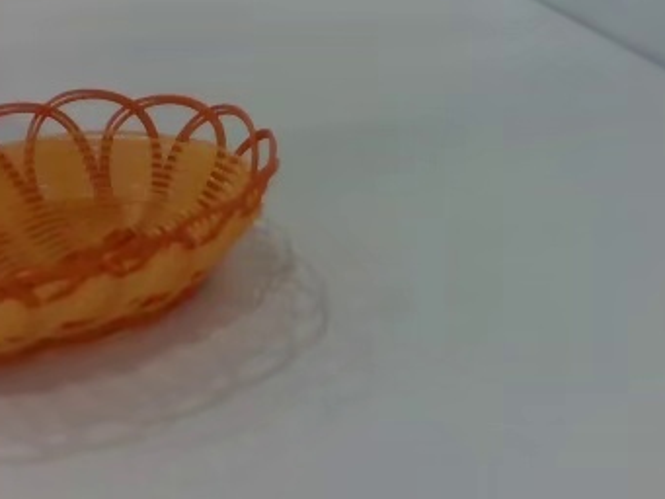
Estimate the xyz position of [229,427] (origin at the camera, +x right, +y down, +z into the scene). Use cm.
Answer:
(-3.0, 5.2, 34.9)

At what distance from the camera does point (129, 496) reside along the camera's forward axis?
1.049 ft

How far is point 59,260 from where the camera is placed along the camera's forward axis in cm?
42.1

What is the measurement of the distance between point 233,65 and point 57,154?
20.4 centimetres

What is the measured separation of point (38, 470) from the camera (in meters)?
0.326

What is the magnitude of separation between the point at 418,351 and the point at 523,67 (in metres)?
0.315

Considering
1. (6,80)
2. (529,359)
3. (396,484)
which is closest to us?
(396,484)

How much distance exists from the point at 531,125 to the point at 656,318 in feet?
0.598

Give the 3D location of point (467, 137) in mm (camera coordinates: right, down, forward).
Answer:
(64, -54, 566)

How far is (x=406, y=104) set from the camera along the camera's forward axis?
601mm

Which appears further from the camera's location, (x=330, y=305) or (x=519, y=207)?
(x=519, y=207)

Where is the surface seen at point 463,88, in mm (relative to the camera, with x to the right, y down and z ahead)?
(69, -85, 625)

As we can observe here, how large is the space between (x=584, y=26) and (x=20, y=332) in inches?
19.82

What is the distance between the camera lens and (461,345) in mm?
399

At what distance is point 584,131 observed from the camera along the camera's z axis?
0.584 metres

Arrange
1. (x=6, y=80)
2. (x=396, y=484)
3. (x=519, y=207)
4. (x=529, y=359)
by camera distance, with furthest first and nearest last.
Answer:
(x=6, y=80)
(x=519, y=207)
(x=529, y=359)
(x=396, y=484)

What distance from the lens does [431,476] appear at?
337mm

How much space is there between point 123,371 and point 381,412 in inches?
3.21

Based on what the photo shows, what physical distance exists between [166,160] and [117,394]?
119mm

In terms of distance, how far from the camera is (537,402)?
37.3 cm

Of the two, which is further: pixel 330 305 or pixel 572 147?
pixel 572 147

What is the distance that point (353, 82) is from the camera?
622 millimetres

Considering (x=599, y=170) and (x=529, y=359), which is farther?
(x=599, y=170)
